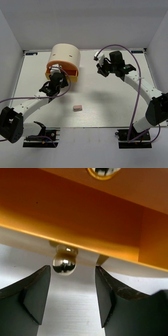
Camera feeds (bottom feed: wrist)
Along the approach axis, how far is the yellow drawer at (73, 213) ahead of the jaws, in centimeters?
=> Around 7.8 centimeters to go.
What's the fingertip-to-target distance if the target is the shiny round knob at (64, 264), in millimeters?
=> The fingertips are 24 millimeters from the shiny round knob at (64, 264).
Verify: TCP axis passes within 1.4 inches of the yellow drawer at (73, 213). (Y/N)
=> Y
